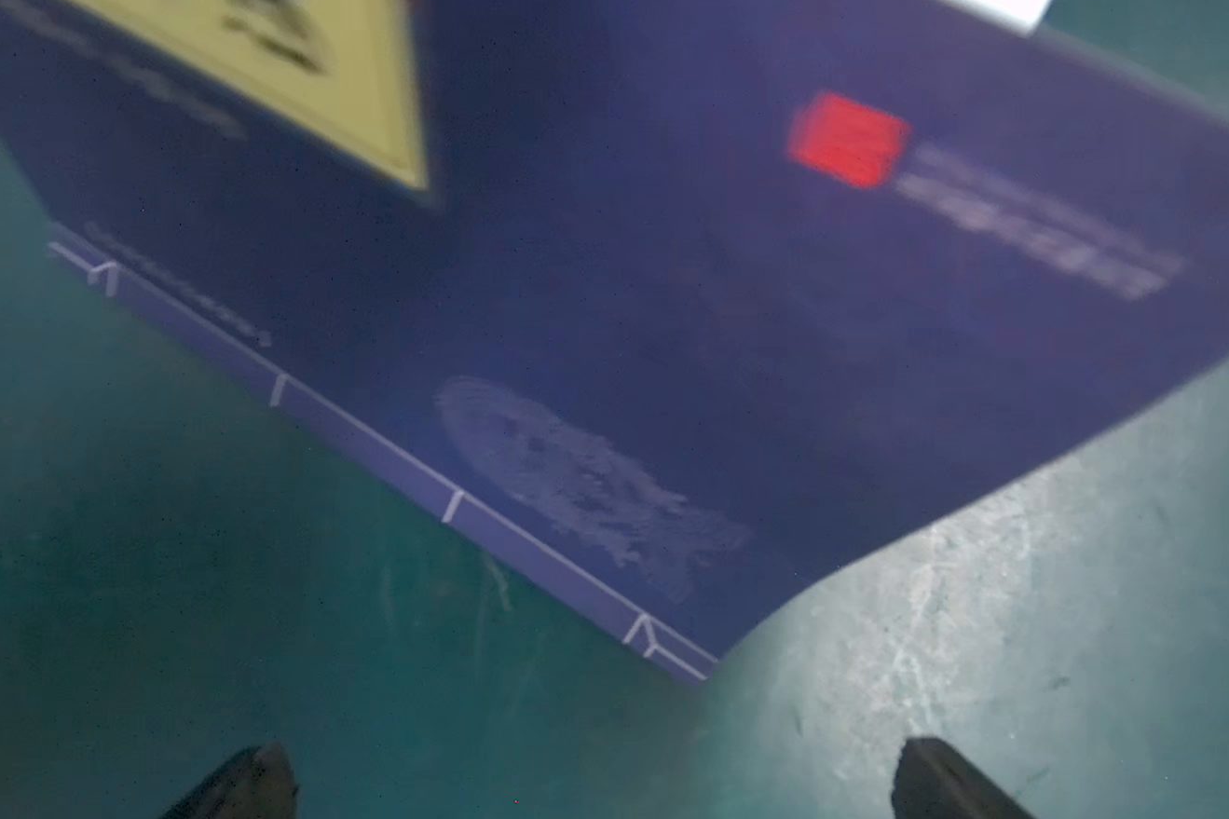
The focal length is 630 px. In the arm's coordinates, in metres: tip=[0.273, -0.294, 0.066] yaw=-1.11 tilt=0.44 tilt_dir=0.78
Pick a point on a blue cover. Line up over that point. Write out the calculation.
Blue cover: at (810, 247)
Going straight down, the gripper lands at: (629, 597)
Offset right in the image ≈ 0.024 m
Offset up in the image ≈ 0.063 m
Image right, in the arm's axes = (cos(yaw), sin(yaw)) = (cos(-1.11), sin(-1.11)) = (0.445, -0.896)
Image up, in the arm's axes = (-sin(yaw), cos(yaw)) = (0.896, 0.445)
Move = offset right × image right + offset up × image up = 0.024 × (0.445, -0.896) + 0.063 × (0.896, 0.445) = (0.067, 0.007) m
New position = tip + move = (0.273, -0.294) + (0.067, 0.007) = (0.340, -0.287) m
Distance to move = √(0.067² + 0.007²) = 0.067 m
Lined up before the move (within 0.02 m)? 0.067 ≥ 0.02, so no
